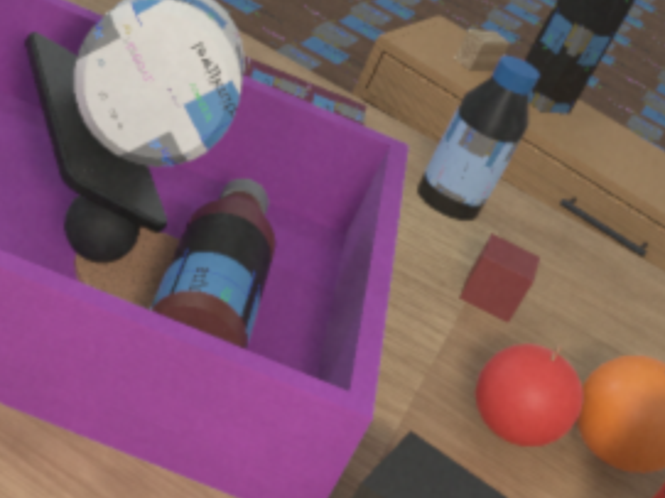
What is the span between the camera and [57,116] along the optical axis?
68.4cm

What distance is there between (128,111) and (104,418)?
0.17 metres

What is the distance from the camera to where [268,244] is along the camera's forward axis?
2.323ft

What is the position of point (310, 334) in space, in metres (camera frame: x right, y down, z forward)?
(-0.013, 0.051, 0.740)

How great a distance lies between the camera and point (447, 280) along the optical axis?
0.86 meters

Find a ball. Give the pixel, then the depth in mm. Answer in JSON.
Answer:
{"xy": [99, 231], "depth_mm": 679}

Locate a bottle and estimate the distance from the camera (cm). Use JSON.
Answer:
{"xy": [222, 266], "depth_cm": 65.3}

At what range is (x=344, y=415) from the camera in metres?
0.57

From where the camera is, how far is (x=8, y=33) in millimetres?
809

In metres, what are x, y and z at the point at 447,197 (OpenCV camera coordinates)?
(0.084, -0.037, 0.937)

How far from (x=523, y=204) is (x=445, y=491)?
46.9 centimetres

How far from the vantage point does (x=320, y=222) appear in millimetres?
852

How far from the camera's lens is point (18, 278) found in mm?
555

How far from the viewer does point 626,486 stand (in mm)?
748

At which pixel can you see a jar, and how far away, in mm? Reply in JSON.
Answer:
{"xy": [160, 77], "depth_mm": 660}
